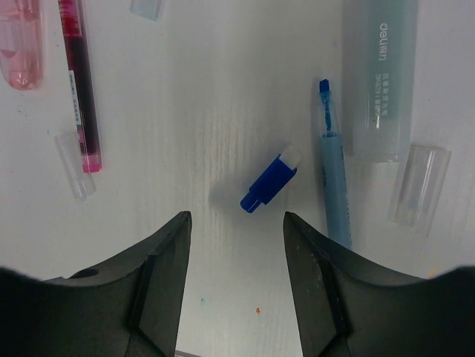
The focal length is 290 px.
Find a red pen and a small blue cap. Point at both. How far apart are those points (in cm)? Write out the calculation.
Red pen: at (78, 89), depth ≈ 16.1 cm
Small blue cap: at (269, 182), depth ≈ 14.5 cm
Offset across the image ≈ 11.7 cm
Depth offset = 16.1 - 14.5 = 1.6 cm
Total distance = √(offset across the image² + depth offset²) = √(11.7² + 1.6²) = 11.8 cm
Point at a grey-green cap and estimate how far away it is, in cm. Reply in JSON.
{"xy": [378, 74], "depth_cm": 11.9}
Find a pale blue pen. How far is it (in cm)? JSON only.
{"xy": [334, 171], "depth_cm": 13.7}
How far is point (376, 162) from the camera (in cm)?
13.0
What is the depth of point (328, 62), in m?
0.133
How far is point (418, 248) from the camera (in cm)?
14.4
